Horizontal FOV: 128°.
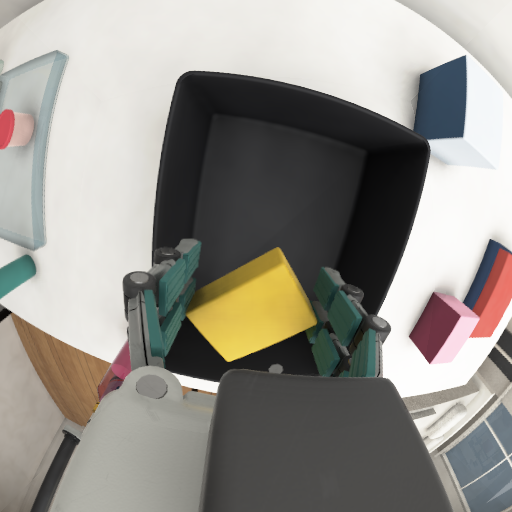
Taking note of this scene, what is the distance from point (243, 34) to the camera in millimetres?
206

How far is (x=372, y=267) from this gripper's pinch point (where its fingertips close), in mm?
147

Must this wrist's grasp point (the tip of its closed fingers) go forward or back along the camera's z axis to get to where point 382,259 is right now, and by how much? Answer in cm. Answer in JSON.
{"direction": "forward", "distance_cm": 6.0}

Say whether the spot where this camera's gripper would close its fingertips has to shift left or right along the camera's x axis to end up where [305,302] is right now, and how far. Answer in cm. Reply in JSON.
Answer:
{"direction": "right", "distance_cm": 3.0}

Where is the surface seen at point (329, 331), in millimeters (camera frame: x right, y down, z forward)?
(46, 47, 133)

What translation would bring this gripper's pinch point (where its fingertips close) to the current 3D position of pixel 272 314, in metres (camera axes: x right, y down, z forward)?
(0.010, 0.010, -0.012)

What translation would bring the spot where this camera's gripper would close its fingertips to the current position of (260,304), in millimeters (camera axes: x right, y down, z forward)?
(3, 3, -15)

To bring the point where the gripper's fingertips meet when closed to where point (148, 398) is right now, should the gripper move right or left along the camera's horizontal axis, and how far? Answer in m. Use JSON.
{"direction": "left", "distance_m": 0.024}

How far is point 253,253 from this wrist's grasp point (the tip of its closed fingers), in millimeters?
167

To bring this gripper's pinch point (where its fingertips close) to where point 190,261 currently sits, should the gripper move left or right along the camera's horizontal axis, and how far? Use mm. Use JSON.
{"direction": "left", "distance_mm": 37}

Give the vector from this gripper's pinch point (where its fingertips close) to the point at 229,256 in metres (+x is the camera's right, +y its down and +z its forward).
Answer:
(-0.036, -0.025, 0.165)

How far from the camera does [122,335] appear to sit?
0.376 meters

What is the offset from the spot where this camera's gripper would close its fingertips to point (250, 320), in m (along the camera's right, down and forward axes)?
(-0.003, 0.014, -0.011)

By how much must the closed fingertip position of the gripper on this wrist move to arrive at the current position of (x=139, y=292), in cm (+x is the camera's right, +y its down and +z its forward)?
(-4.5, -1.1, -6.8)

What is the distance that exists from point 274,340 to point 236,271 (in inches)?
2.06

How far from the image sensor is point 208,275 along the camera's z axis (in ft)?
1.060

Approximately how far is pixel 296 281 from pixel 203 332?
0.068 metres

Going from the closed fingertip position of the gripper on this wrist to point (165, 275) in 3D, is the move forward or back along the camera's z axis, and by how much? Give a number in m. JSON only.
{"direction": "back", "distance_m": 0.051}

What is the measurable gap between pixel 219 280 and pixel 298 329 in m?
0.062

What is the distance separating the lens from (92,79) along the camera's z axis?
0.214 metres
